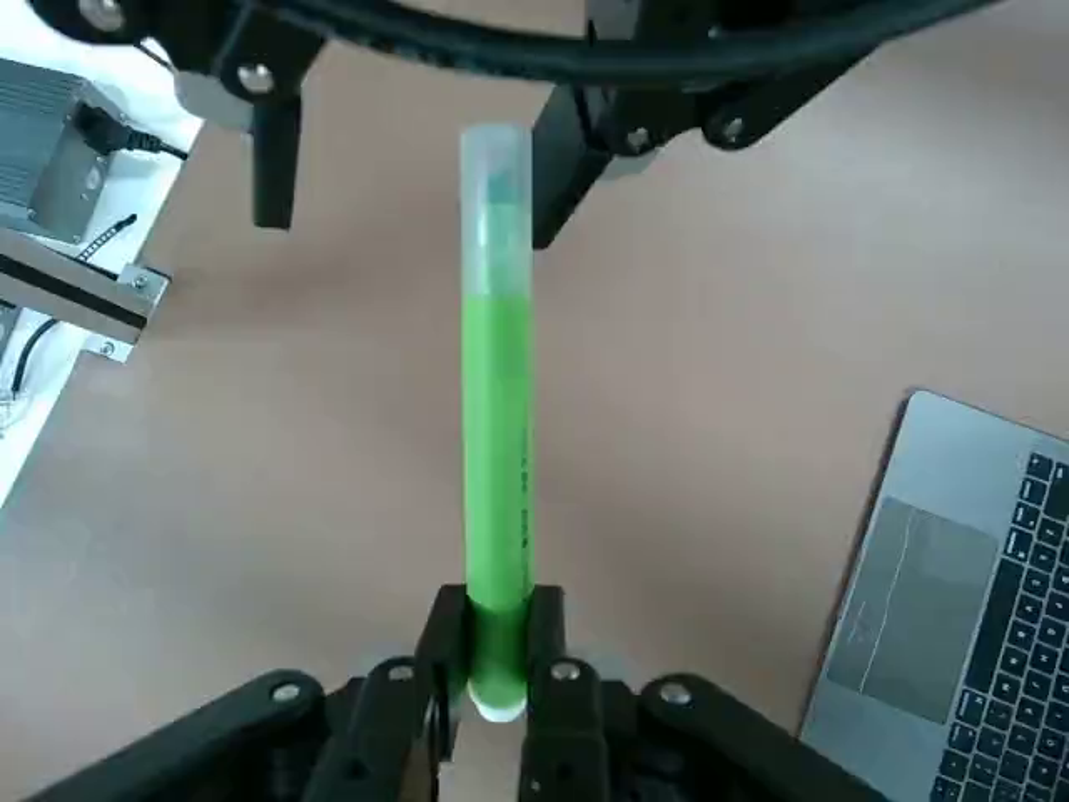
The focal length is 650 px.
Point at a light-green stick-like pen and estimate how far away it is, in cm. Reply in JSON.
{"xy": [496, 418], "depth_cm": 13.7}
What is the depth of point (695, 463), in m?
0.48
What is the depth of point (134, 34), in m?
0.11
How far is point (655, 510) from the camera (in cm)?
47.5
